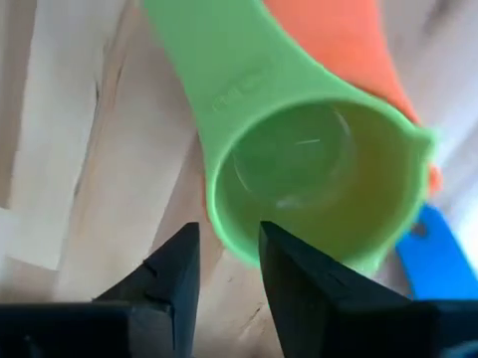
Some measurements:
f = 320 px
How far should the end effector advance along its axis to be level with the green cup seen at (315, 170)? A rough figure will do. approximately 5 centimeters
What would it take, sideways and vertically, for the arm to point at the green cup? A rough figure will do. right by 4 centimeters, up by 1 centimeter
